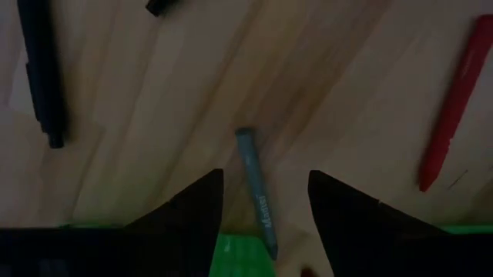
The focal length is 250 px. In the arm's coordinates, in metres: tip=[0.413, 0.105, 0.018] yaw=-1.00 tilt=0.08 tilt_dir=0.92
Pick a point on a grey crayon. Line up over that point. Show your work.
Grey crayon: at (256, 190)
Spot straight below the gripper: (268, 162)
Offset right in the image ≈ -0.007 m
Offset up in the image ≈ -0.016 m
Image right, in the arm's axes = (cos(yaw), sin(yaw)) = (cos(-1.00), sin(-1.00)) = (0.540, -0.841)
Image up, in the arm's axes = (-sin(yaw), cos(yaw)) = (0.841, 0.540)
Move = offset right × image right + offset up × image up = -0.007 × (0.540, -0.841) + (-0.016) × (0.841, 0.540) = (-0.017, -0.003) m
Target = tip + move = (0.413, 0.105) + (-0.017, -0.003) = (0.396, 0.102) m
Distance to move = √((-0.017)² + (-0.003)²) = 0.017 m
Lined up already (within 0.02 m)? 0.017 < 0.02, so yes
